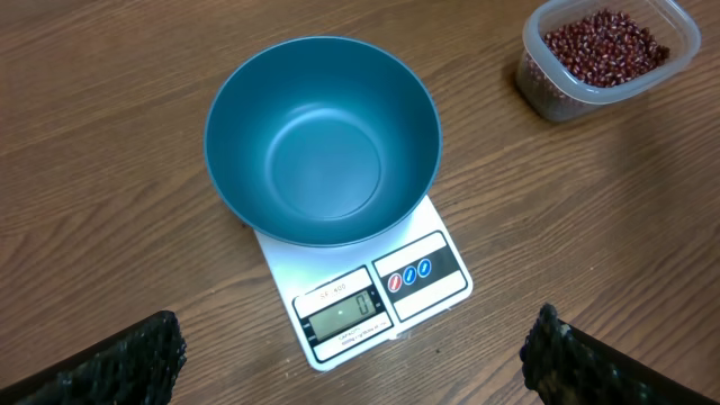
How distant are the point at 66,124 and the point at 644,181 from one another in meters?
0.59

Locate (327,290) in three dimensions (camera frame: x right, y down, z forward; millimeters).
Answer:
(-28, 72, 302)

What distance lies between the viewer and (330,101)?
32.9 centimetres

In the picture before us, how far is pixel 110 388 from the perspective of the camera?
0.233 ft

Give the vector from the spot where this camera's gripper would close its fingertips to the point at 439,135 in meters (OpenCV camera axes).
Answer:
(0.056, -0.082, 0.165)

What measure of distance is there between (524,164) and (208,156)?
0.982 ft

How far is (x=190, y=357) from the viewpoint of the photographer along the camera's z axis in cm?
29.9

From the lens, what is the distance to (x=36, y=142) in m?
0.36

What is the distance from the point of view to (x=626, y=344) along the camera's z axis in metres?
0.32

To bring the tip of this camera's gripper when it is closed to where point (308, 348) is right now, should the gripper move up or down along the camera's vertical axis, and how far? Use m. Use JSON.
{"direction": "down", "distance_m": 0.082}

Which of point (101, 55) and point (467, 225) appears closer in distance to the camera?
point (467, 225)

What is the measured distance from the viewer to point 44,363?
29.2 cm

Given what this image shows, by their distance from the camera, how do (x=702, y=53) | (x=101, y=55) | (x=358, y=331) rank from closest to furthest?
(x=358, y=331) → (x=101, y=55) → (x=702, y=53)

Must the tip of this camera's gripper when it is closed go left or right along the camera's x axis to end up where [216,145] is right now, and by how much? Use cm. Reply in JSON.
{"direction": "left", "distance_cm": 10.4}

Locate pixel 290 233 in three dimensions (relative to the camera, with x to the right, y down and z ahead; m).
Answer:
(-0.053, 0.023, 0.277)

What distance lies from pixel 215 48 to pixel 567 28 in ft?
1.26

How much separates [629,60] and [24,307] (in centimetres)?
60.0

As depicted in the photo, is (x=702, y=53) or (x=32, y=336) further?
(x=702, y=53)

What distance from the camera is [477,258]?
33.9cm

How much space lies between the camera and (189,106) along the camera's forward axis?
1.246ft

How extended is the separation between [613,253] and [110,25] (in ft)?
1.93

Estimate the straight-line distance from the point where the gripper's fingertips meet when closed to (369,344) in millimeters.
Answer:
217

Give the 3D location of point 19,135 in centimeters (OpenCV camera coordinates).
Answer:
(-34.0, -6.7, 36.0)

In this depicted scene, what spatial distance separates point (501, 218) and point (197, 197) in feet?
0.96

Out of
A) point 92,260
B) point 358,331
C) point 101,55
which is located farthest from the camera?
point 101,55

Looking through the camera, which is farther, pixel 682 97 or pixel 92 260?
pixel 682 97

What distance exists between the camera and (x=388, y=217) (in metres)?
0.28
